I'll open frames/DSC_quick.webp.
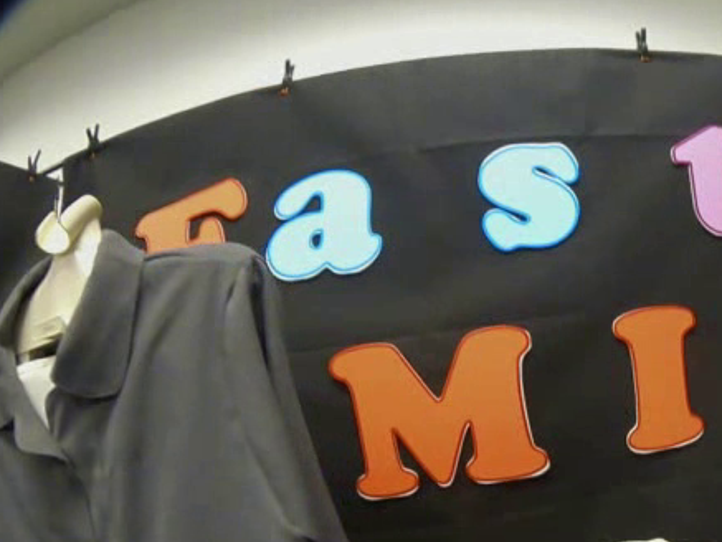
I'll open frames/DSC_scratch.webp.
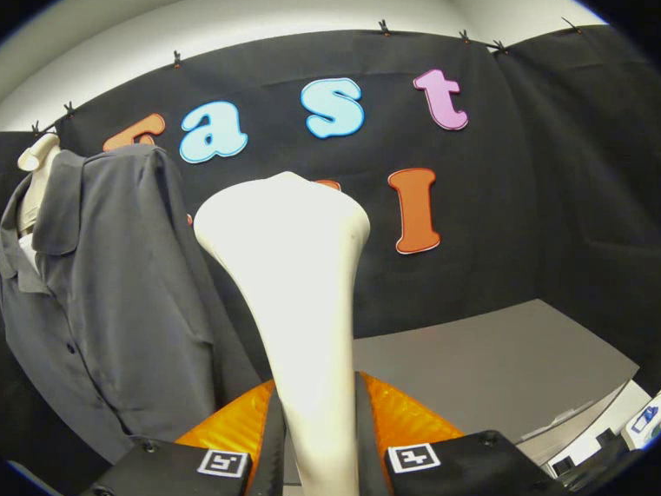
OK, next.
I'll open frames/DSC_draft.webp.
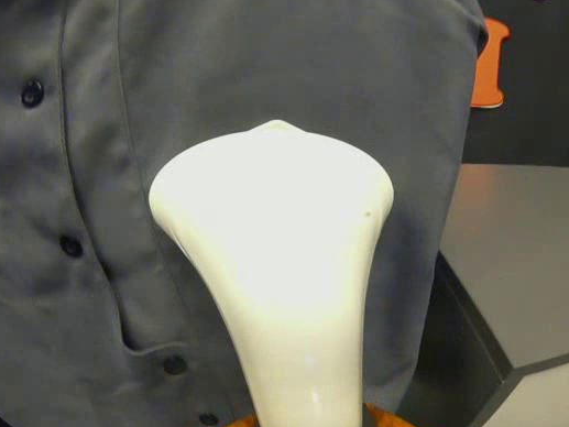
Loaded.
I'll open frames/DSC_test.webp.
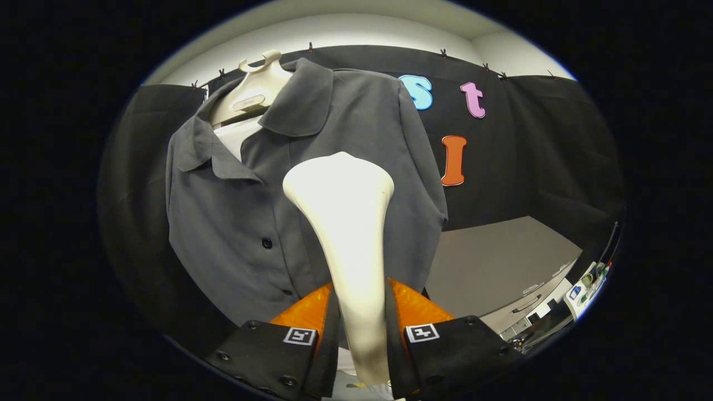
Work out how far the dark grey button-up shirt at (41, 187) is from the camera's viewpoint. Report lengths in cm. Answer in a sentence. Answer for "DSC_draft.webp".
Measured from the camera, the dark grey button-up shirt at (41, 187) is 16.3 cm away.
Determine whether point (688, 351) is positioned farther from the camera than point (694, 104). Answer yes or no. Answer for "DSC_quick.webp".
No.
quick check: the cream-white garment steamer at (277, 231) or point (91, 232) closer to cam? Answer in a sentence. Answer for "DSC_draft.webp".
Between the cream-white garment steamer at (277, 231) and point (91, 232), the lens is nearest to the cream-white garment steamer at (277, 231).
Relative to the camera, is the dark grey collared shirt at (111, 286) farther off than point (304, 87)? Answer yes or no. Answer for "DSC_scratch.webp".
No.
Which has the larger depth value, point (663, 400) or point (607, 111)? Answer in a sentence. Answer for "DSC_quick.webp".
Comparing point (607, 111) and point (663, 400), the more distant object is point (607, 111).
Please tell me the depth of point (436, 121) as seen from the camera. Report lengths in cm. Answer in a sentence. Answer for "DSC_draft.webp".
From where the picture was taken, point (436, 121) is about 17.8 cm away.
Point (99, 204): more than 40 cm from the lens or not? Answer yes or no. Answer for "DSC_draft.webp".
No.
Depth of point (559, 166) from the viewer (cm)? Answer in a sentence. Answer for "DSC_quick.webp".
In camera coordinates, point (559, 166) has a depth of 108.8 cm.
